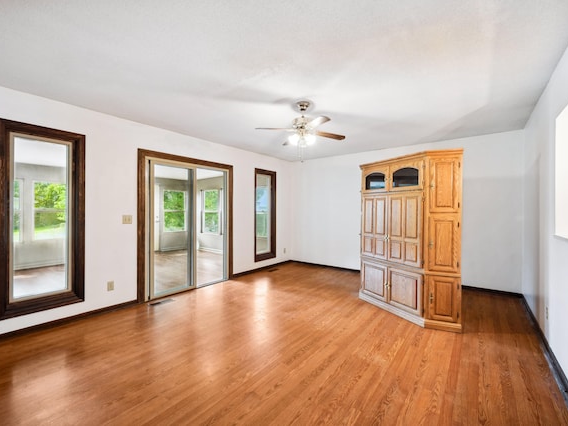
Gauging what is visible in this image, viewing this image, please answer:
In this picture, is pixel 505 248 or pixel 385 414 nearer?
pixel 385 414

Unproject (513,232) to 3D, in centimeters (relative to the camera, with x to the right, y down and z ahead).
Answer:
(374, 32, 447)

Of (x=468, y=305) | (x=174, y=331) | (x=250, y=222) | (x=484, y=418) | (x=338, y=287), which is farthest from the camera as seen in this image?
(x=250, y=222)

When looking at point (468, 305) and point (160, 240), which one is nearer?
point (468, 305)

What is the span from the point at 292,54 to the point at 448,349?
3205mm

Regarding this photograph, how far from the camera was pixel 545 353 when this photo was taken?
2.73 meters

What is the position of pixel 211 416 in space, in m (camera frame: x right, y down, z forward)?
(-0.50, 1.40, 1.82)

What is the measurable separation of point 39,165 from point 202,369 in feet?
10.7

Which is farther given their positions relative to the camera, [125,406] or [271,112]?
[271,112]

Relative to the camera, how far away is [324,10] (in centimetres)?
169

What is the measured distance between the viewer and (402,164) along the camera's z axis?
3671 mm

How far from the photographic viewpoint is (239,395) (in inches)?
80.1

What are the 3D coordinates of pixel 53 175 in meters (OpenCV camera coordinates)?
(-2.91, -0.47, 3.29)

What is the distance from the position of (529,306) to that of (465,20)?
3.95 m

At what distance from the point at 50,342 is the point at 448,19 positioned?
4.54m

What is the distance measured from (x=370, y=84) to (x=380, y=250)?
2.32m

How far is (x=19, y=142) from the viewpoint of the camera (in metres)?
2.98

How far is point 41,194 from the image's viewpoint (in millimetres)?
3268

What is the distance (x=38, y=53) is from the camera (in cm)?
215

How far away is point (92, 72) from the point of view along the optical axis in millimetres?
2451

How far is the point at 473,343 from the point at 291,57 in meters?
3.41

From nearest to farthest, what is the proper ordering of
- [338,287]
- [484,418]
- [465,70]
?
[484,418], [465,70], [338,287]

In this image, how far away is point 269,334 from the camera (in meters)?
3.03
